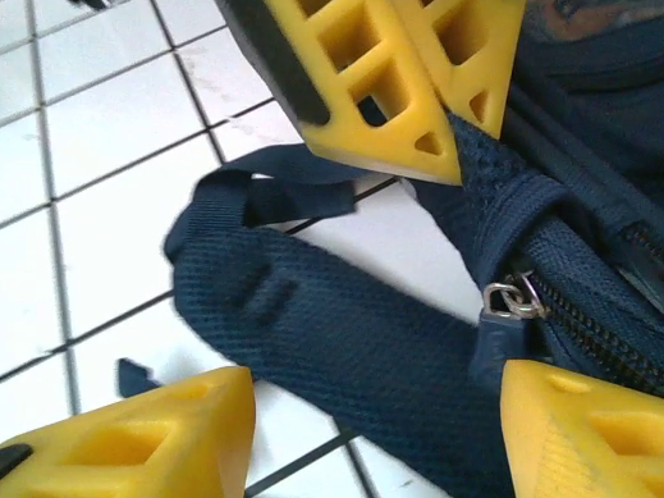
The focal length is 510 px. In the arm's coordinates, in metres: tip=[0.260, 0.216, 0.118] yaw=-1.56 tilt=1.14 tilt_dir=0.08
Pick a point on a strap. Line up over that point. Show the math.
Strap: pixel (338, 327)
Going straight down, the gripper lands at: (419, 485)
Offset right in the image ≈ -0.027 m
Offset up in the image ≈ 0.055 m
Image right, in the arm's axes = (cos(yaw), sin(yaw)) = (cos(-1.56), sin(-1.56)) = (0.011, -1.000)
Image up, in the arm's axes = (-sin(yaw), cos(yaw)) = (1.000, 0.011)
Move = offset right × image right + offset up × image up = -0.027 × (0.011, -1.000) + 0.055 × (1.000, 0.011) = (0.055, 0.028) m
Target = tip + move = (0.260, 0.216) + (0.055, 0.028) = (0.315, 0.244) m
Length of the move = √(0.055² + 0.028²) = 0.062 m
Lined up to begin with (within 0.02 m)? 0.062 ≥ 0.02, so no
